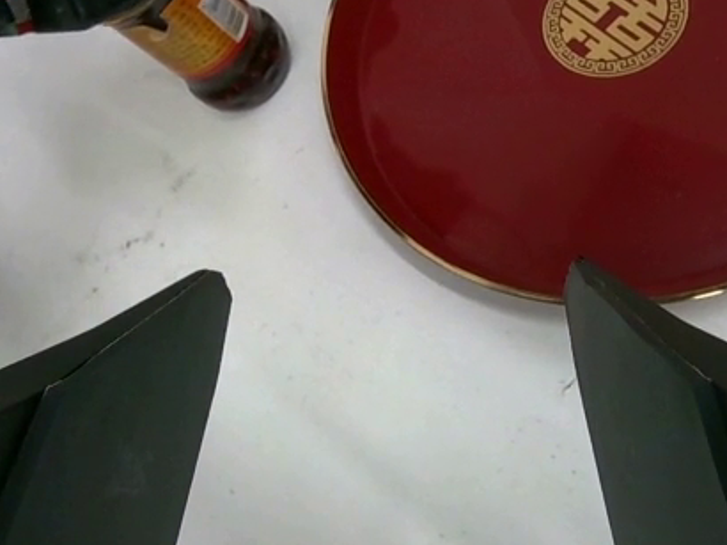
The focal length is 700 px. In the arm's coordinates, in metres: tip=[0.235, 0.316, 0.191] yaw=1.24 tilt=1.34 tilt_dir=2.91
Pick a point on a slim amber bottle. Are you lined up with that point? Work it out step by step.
Slim amber bottle: pixel (199, 27)
Going straight down, the gripper lands at: (566, 401)
Offset right in the image: about -0.151 m
Offset up in the image: about 0.184 m
Image right, in the arm's axes = (cos(yaw), sin(yaw)) = (cos(1.24), sin(1.24)) = (0.325, 0.946)
Image up, in the arm's axes = (-sin(yaw), cos(yaw)) = (-0.946, 0.325)
Move = offset right * image right + offset up * image up = -0.151 * (0.325, 0.946) + 0.184 * (-0.946, 0.325) = (-0.223, -0.083) m
New position = tip + move = (0.235, 0.316) + (-0.223, -0.083) = (0.012, 0.233) m
Distance to move = sqrt((-0.223)^2 + (-0.083)^2) = 0.238 m
Lined up (within 0.02 m)? 0.238 >= 0.02, so no
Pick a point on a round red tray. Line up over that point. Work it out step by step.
Round red tray: pixel (656, 31)
Going straight down, the gripper lands at: (566, 401)
Offset right in the image: about 0.064 m
Offset up in the image: about 0.166 m
Image right, in the arm's axes = (cos(yaw), sin(yaw)) = (cos(1.24), sin(1.24)) = (0.325, 0.946)
Image up, in the arm's axes = (-sin(yaw), cos(yaw)) = (-0.946, 0.325)
Move = offset right * image right + offset up * image up = 0.064 * (0.325, 0.946) + 0.166 * (-0.946, 0.325) = (-0.136, 0.114) m
New position = tip + move = (0.235, 0.316) + (-0.136, 0.114) = (0.099, 0.430) m
Distance to move = sqrt((-0.136)^2 + 0.114^2) = 0.177 m
Lined up already (within 0.02 m)? 0.177 >= 0.02, so no
